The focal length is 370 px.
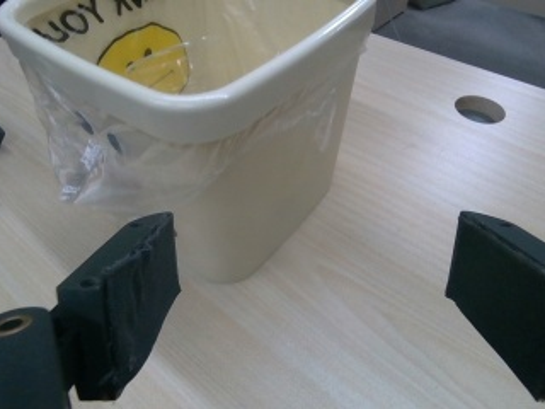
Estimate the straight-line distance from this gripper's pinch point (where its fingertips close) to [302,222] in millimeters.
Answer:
168

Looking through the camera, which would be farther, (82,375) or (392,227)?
(392,227)

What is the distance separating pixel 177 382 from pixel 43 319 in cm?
17.1

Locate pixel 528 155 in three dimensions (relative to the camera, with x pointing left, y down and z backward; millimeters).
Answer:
(-235, -44, -332)

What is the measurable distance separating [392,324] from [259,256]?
9.5 centimetres

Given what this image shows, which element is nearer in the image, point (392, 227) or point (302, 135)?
point (302, 135)

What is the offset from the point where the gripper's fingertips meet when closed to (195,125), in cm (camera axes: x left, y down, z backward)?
(4.0, -3.8, -2.7)

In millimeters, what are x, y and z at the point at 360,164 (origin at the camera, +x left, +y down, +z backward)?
(-77, -35, -324)

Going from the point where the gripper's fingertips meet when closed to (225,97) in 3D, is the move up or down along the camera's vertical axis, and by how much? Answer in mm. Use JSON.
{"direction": "up", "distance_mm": 48}

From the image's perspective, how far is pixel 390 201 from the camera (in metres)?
0.296

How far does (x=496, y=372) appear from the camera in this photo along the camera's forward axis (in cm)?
21.2

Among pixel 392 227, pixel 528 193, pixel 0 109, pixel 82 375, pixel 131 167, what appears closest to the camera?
pixel 82 375

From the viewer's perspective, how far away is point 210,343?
224 mm

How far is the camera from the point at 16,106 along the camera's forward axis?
1.266 feet

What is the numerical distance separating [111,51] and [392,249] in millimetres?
239

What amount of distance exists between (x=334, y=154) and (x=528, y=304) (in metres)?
0.206

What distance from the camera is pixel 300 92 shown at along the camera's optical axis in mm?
172

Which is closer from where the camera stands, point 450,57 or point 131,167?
point 131,167

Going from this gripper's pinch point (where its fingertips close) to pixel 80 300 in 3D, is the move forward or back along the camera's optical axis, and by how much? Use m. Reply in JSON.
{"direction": "back", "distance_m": 0.049}

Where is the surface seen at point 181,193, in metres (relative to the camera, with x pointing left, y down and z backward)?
(0.041, -0.005, -0.168)

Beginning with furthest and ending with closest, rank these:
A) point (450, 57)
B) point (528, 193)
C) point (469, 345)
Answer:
point (450, 57) > point (528, 193) > point (469, 345)

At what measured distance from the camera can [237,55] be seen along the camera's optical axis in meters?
0.302

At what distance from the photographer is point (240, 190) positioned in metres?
0.183

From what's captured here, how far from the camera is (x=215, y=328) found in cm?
23.0

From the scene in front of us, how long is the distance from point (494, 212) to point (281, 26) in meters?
0.217

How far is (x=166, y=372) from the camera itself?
0.700 ft

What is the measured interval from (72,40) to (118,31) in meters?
0.033
